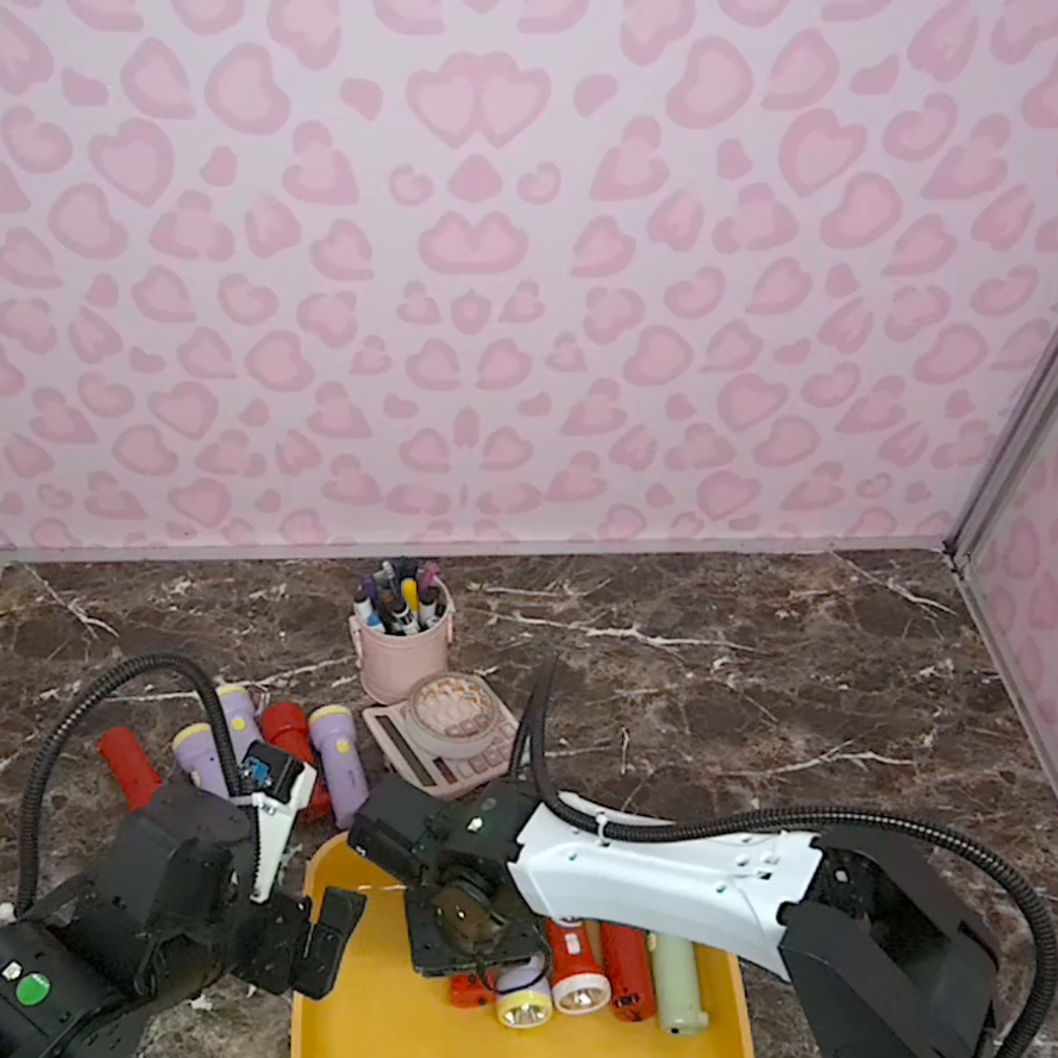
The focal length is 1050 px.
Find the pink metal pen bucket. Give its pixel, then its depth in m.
(397, 671), 1.074 m
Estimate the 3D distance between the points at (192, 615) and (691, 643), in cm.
55.7
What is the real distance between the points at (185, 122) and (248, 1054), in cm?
79.2
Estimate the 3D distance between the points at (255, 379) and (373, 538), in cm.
25.5
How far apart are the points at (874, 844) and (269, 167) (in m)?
0.755
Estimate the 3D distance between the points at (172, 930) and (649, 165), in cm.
77.0
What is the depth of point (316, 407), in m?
1.118
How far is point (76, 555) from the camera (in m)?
1.264
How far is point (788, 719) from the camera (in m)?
1.081
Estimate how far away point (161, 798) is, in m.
0.566
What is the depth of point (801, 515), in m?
1.241
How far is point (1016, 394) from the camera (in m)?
1.109
